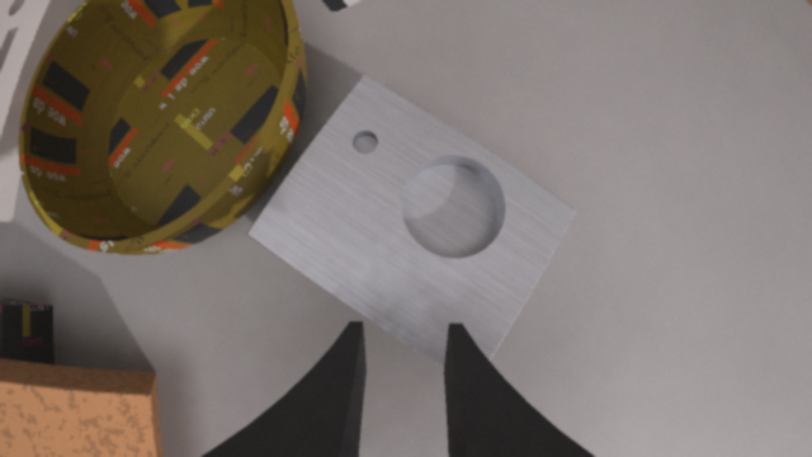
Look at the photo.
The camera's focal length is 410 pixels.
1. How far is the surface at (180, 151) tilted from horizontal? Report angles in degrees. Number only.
0
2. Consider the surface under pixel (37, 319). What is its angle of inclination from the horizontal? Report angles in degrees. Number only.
90
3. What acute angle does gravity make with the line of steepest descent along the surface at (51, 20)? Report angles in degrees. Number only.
0
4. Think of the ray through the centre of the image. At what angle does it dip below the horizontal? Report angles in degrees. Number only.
81
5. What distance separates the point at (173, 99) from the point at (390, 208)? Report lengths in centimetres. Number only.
13
